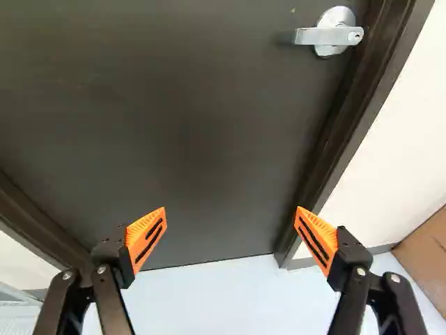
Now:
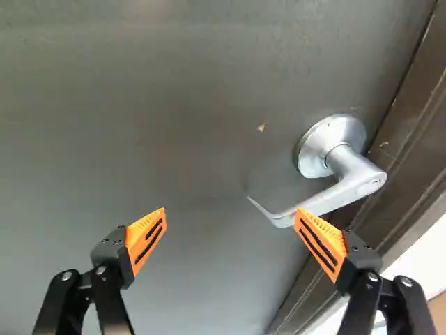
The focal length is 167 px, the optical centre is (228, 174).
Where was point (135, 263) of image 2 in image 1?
on the gripper
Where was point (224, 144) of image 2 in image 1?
[271, 21]
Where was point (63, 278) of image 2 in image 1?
on the gripper
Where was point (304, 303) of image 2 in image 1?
[309, 192]
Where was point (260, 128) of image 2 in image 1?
[292, 11]
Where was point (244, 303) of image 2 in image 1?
[263, 197]
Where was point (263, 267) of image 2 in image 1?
[281, 153]
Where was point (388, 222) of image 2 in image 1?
[369, 82]
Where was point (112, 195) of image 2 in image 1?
[200, 57]
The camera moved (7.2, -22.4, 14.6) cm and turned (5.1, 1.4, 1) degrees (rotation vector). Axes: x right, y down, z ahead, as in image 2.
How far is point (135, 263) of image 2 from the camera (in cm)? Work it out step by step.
Match in image 1: it moves with the camera, so can't triangulate
Depth ≈ 12.6 cm
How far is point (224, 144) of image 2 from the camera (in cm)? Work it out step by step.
Match in image 1: (271, 21)
Lens distortion: small
Corrected for the turn = (271, 21) rotated by (-5.1, -1.4, -1) degrees = (261, 46)
Disparity in y = 46 − 144 = -98 px
Pixels from centre = 46 − 174 = -128 px
Depth = (focal length × move down − pixels from centre × move ahead) / disparity = (167 × (-22.4) − (-128) × 14.6) / (-98) = (-3740.8 − (-1868.8)) / (-98) = -1872 / (-98) = 19.1 cm
